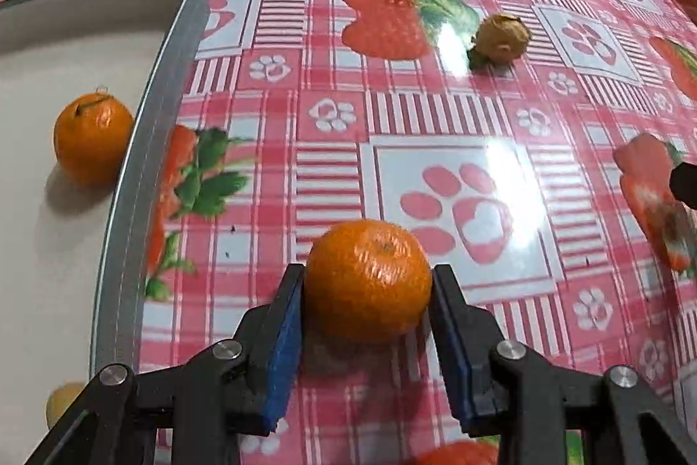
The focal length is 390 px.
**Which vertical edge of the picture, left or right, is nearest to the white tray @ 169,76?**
Left

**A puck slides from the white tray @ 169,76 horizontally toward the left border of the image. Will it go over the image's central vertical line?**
No

